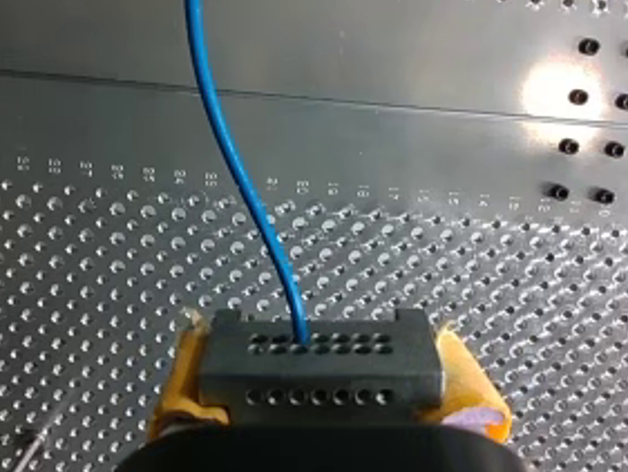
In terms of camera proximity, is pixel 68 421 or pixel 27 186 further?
pixel 68 421

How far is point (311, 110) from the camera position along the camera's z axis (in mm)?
427

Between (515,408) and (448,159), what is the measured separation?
191 millimetres

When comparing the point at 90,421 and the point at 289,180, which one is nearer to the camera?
the point at 289,180

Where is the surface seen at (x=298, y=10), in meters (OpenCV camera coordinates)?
(-0.009, -0.136, 0.411)

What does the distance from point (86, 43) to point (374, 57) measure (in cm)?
17.6

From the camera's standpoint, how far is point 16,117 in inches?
16.77

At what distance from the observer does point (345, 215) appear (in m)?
0.448

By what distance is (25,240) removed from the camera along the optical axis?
17.63 inches

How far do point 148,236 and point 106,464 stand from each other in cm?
18.1

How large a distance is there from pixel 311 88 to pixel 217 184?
0.283 ft

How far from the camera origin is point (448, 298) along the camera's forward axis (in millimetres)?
464

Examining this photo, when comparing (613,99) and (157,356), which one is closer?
(613,99)

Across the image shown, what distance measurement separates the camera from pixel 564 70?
0.423 m

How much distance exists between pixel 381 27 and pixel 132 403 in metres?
0.308

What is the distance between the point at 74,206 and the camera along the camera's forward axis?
44.2 centimetres

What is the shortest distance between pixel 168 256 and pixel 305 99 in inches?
5.43

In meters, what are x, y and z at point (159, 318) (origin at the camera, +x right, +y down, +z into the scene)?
(-0.107, 0.057, 0.464)

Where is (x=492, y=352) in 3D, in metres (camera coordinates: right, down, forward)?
(0.127, 0.082, 0.476)

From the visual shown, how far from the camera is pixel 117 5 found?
1.341 feet

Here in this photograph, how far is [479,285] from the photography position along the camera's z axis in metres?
0.461

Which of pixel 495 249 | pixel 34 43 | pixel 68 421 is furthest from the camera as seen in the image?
pixel 68 421

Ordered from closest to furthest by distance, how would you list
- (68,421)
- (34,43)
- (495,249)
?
(34,43) < (495,249) < (68,421)
